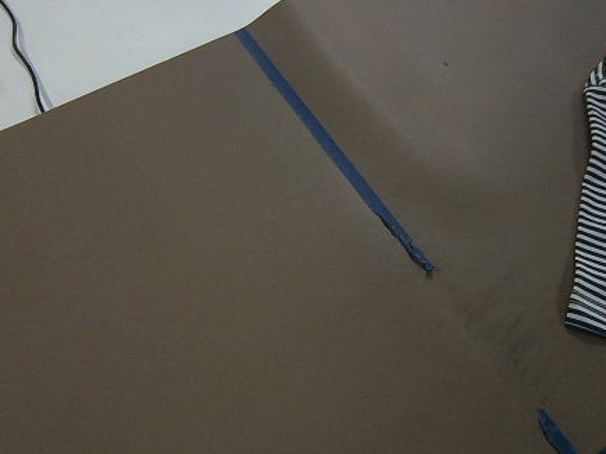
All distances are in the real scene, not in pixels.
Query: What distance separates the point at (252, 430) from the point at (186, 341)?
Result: 0.069 metres
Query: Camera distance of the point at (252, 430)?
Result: 0.378 metres
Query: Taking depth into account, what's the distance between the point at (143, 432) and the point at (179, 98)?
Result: 0.242 metres
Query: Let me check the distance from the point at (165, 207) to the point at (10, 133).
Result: 0.131 metres
